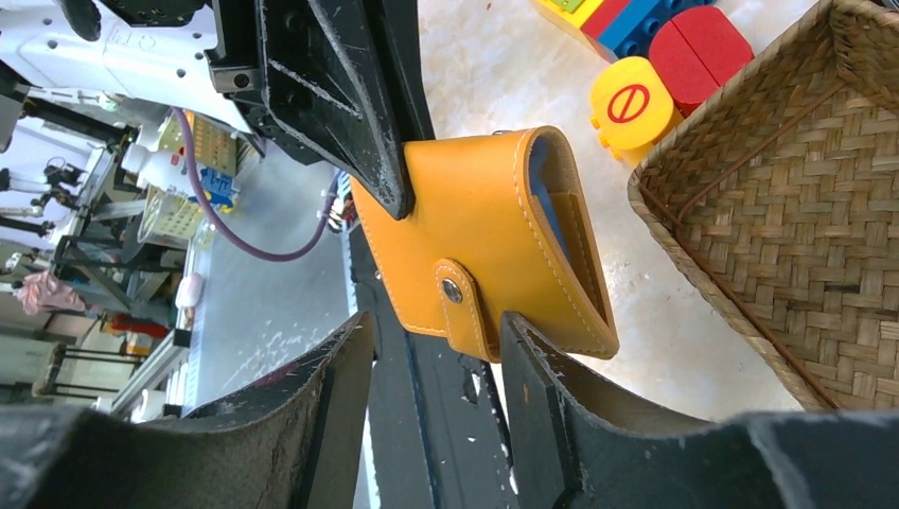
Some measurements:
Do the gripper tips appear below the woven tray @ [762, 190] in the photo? yes
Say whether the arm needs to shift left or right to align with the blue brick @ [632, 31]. right
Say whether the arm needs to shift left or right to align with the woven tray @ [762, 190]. right
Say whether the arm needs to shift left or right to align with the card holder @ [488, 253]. right
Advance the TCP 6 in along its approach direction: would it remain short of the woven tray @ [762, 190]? no
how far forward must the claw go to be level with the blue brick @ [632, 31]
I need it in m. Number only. 0.193
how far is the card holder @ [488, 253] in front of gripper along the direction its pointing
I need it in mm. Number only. 6
